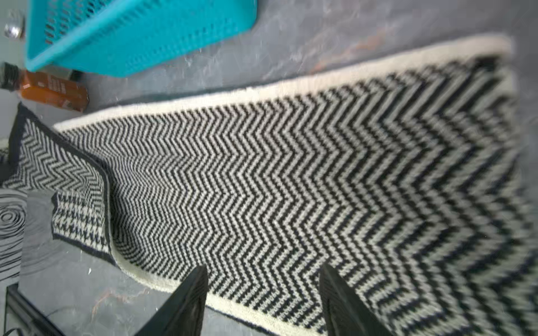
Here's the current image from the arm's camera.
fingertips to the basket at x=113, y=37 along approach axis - 7.3 inches.
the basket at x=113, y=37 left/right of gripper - Left.
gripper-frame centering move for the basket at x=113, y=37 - Left 6.8 inches, up 4.5 inches.
